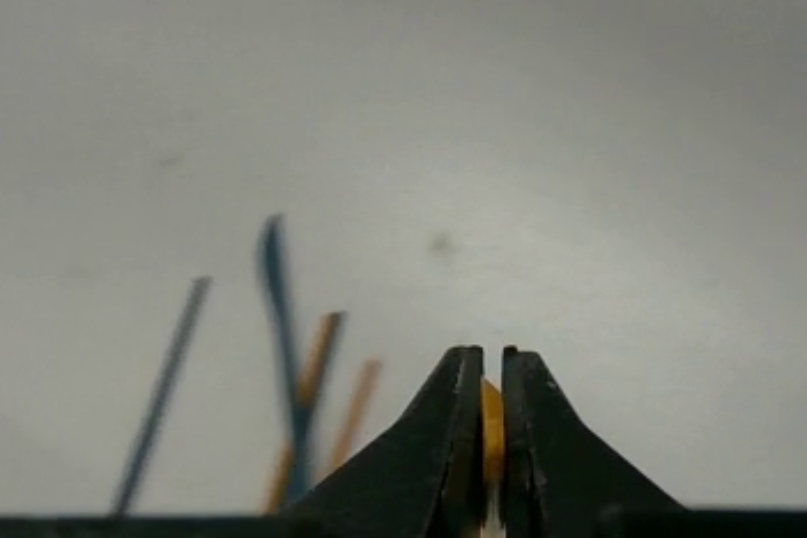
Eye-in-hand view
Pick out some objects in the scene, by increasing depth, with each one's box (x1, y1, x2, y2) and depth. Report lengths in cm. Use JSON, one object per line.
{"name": "orange pencil", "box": [264, 313, 340, 513], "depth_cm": 47.9}
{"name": "blue pen", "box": [258, 216, 310, 501], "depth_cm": 50.7}

